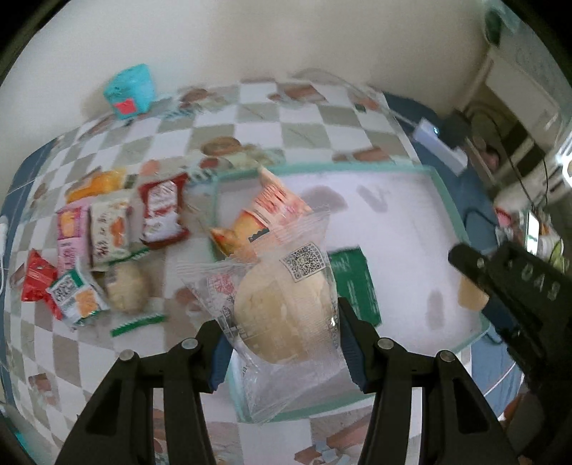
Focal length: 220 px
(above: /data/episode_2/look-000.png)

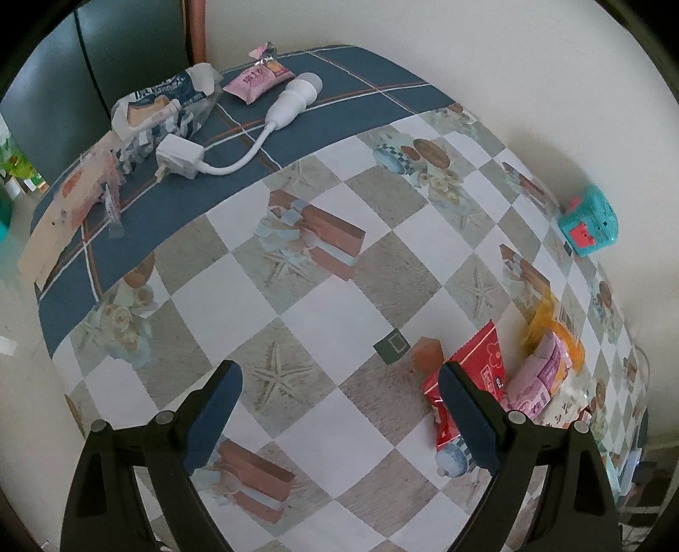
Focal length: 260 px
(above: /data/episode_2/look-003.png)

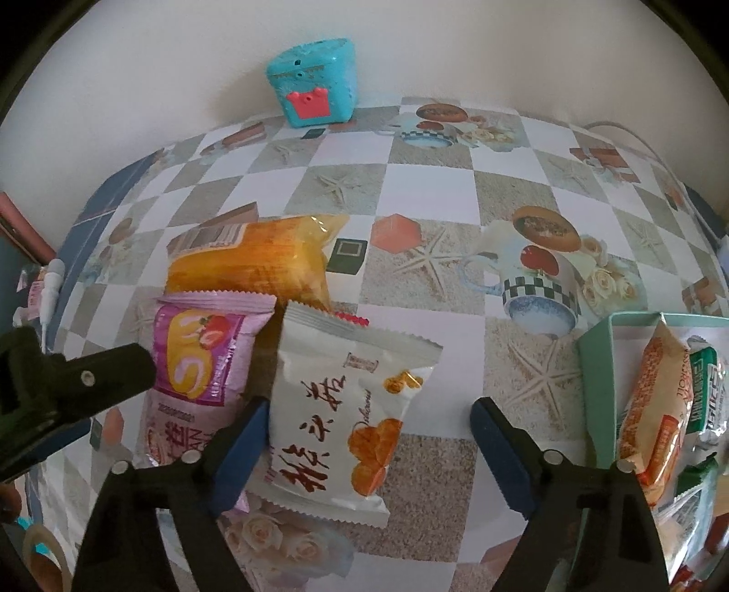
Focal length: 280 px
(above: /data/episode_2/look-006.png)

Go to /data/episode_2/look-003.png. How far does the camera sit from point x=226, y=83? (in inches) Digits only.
10.5
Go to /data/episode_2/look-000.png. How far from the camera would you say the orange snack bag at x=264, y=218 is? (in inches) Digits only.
7.2
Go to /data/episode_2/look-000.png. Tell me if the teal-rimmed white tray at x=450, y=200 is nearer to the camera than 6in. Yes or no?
no
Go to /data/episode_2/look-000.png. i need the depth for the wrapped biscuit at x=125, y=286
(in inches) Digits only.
6.5
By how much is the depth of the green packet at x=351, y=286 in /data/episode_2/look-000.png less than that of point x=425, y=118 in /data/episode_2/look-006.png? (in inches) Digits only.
1.8
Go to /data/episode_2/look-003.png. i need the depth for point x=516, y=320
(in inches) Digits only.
8.6
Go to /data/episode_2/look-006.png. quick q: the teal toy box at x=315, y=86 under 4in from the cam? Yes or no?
no
